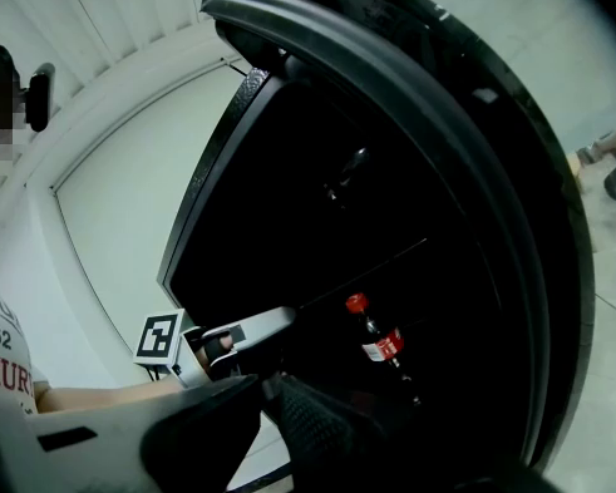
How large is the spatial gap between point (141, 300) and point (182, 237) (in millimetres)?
953

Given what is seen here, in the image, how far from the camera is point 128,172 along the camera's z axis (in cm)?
84.2

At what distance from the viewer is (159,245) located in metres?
0.820

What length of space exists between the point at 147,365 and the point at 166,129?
4.668 feet

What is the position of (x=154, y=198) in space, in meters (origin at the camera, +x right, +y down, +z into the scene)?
(-0.836, -0.301, 0.856)

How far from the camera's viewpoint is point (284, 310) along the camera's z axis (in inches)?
7.79

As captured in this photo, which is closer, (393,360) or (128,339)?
(393,360)

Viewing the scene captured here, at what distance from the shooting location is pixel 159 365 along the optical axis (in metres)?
0.130

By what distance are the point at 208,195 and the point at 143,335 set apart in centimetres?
17.0

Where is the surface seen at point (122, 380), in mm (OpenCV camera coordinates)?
(-983, 701, 560)

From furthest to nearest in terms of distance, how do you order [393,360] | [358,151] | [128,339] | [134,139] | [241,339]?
[134,139] > [128,339] > [393,360] > [241,339] > [358,151]

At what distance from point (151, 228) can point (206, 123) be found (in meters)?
0.749

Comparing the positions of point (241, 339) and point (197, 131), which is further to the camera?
point (197, 131)

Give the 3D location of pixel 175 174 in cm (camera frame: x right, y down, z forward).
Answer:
(-73.5, -43.8, 90.9)

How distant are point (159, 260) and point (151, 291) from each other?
0.177m

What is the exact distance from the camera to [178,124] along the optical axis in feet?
3.201

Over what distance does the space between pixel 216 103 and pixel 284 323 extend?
1.496m

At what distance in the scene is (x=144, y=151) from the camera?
2.921ft

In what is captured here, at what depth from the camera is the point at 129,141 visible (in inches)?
34.50

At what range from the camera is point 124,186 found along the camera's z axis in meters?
0.822

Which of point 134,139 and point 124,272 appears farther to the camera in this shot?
point 134,139

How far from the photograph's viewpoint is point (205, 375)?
0.134 m

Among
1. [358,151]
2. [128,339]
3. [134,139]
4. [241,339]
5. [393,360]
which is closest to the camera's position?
[358,151]
